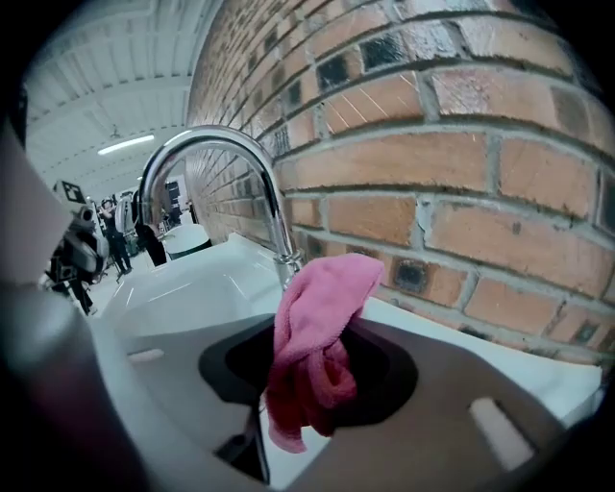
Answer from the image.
what's the real distance the point at column 386, row 232 to the point at column 426, row 248 -> about 4.5 centimetres
If I'm looking through this camera, how far away is the point at column 228, row 303? -> about 29.8 centimetres
distance camera the crumpled pink cloth at pixel column 318, row 328 -> about 8.1 centimetres
Where in the image do you see a curved chrome faucet, and how far from the camera (in centimeters)? -> column 224, row 136, 9.9 centimetres
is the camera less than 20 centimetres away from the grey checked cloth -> I can't spot any grey checked cloth.
